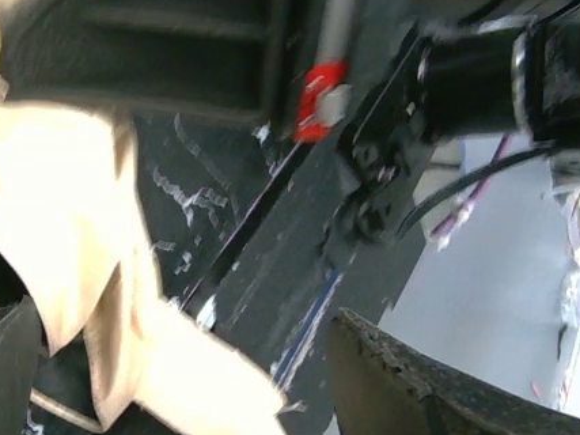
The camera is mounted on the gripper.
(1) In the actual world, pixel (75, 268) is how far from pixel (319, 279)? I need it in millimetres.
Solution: 161 mm
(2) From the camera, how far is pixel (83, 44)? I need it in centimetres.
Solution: 14.5 cm
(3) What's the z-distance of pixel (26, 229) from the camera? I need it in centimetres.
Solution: 15.5 cm
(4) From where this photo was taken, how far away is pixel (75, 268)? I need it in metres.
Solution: 0.166 m
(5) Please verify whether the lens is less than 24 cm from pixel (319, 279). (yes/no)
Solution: no
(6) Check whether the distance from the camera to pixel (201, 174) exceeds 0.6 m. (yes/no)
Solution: no
